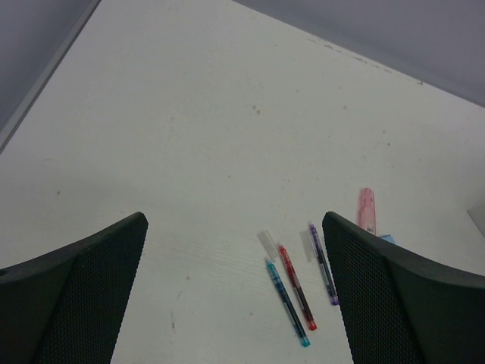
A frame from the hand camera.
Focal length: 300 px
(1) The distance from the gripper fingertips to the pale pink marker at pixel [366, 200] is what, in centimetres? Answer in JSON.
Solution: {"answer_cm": 39.5}
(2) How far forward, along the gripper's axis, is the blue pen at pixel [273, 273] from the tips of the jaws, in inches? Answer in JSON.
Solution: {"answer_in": 3.7}
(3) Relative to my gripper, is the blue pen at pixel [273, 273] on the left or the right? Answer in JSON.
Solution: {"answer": "right"}
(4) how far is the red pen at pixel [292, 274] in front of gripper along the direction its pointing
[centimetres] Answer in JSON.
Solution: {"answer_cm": 9.5}
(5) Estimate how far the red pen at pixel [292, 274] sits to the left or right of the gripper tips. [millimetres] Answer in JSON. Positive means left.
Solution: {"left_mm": -70}
